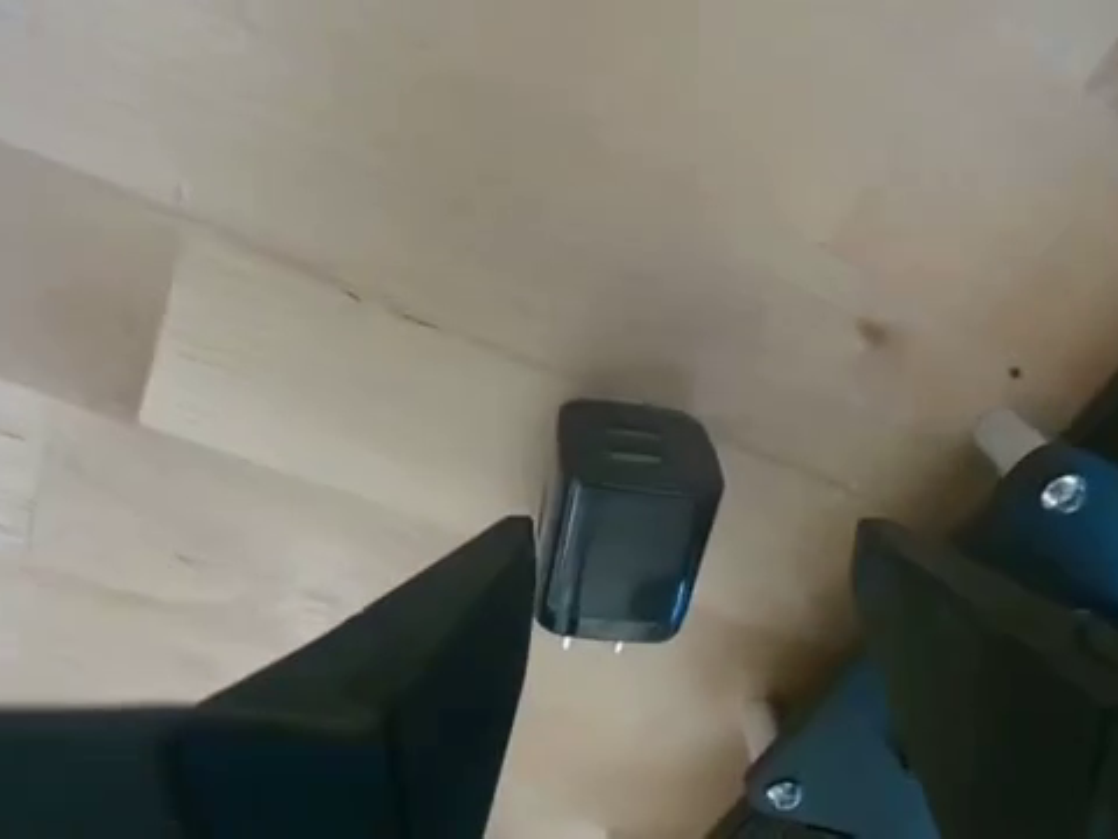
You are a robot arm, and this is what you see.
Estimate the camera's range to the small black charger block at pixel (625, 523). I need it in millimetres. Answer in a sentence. From the viewpoint of this photo, the small black charger block at pixel (625, 523) is 128 mm away.
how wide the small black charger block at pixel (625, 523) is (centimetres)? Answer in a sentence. The width of the small black charger block at pixel (625, 523) is 2.9 cm.
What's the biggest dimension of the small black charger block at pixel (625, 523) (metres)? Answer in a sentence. The span of the small black charger block at pixel (625, 523) along its longest direction is 0.046 m.
